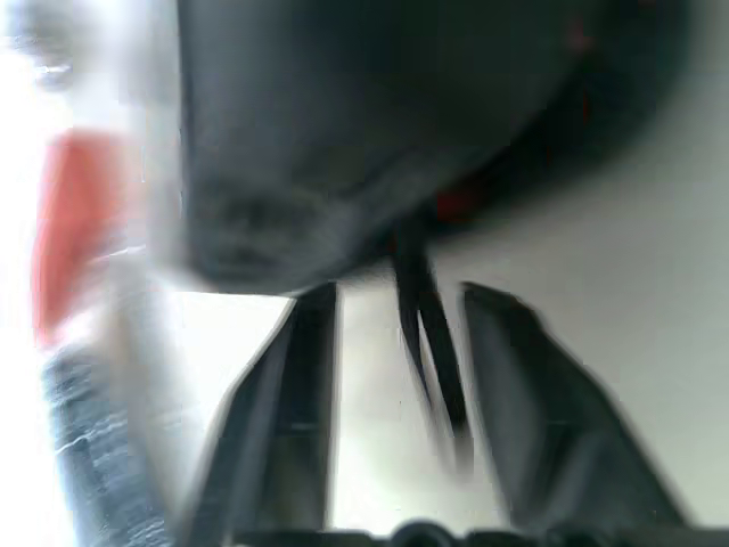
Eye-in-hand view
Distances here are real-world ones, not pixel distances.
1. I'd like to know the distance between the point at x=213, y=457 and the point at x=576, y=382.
5.7 centimetres.
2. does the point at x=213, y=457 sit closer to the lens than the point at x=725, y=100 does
Yes.
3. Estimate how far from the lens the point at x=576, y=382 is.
7.2 centimetres.
